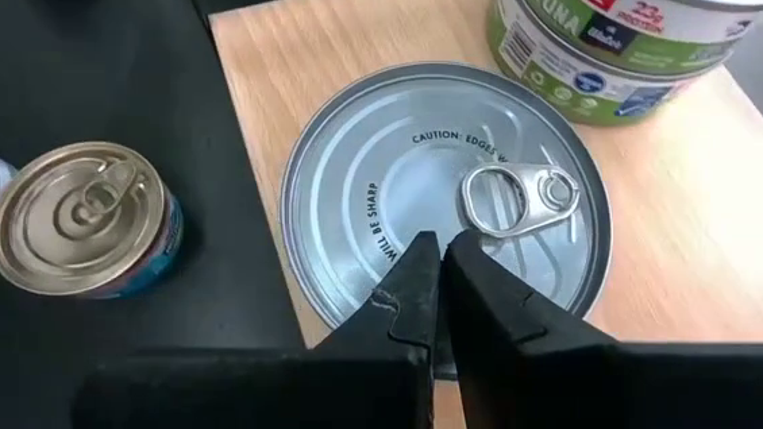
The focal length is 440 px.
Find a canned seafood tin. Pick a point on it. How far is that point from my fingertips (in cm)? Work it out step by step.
Where the fingertips would meet: at (448, 257), depth ~ 10.9 cm
Canned seafood tin: at (85, 227), depth ~ 23.0 cm
Ahead = object depth - fingertip depth = 23.0 - 10.9 = 12.1 cm
Right of the fingertips ~ -18.0 cm
Down from the fingertips ~ 0.5 cm
Distance = sqrt(ahead**2 + right**2 + down**2) = sqrt(12.1**2 + (-18.0)**2 + 0.5**2) = 21.7 cm
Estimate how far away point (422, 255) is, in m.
0.091
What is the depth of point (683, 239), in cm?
14.8
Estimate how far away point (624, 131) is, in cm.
16.1
